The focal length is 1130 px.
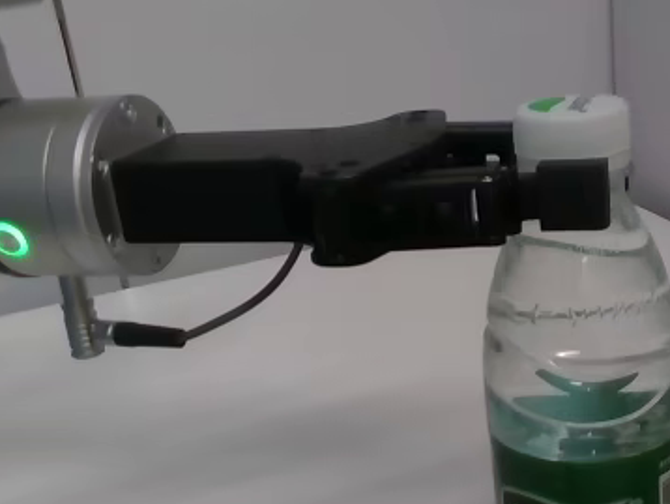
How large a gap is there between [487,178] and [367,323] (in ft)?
1.14

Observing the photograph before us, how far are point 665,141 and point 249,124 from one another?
0.912ft

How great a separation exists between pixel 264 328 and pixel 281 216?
34.0 centimetres

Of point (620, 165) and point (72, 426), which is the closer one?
point (620, 165)

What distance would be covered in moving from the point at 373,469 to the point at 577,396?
19.5 centimetres

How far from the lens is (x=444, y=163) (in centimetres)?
33.7

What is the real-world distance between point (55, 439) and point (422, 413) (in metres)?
0.18

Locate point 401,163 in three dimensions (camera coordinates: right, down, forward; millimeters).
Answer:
(19, -25, 318)

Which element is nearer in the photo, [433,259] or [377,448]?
[377,448]

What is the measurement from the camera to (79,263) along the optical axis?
361mm

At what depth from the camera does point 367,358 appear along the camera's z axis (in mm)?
603

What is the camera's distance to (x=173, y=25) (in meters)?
0.72

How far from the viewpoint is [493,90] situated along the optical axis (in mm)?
794

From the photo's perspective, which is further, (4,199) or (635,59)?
(635,59)

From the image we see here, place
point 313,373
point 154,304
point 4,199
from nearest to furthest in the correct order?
point 4,199 < point 313,373 < point 154,304

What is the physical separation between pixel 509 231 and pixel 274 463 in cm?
23.6

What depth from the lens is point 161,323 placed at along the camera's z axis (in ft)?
2.25

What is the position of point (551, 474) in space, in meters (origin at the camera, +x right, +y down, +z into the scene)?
(0.063, 0.065, 0.323)

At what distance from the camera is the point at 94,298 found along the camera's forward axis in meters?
0.74

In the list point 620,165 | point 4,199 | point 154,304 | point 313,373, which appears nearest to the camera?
point 620,165

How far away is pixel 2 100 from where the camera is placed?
1.243 feet

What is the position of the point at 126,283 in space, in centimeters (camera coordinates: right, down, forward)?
(-13.6, 2.2, 76.4)

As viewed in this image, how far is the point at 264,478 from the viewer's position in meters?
0.50
